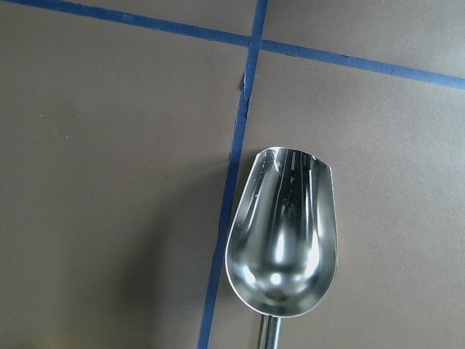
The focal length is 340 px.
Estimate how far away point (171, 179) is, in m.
0.322
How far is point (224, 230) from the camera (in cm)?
32.7
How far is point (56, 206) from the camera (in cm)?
31.6
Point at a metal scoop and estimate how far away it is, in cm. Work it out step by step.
Location: (281, 254)
Endpoints: (281, 147), (281, 318)
Span in the image = 318 - 147 = 171 px
Real span ~ 15.2 cm
Distance from the camera = focal length * real span / span in the image = 340 * 15.2 / 171 = 30.2 cm
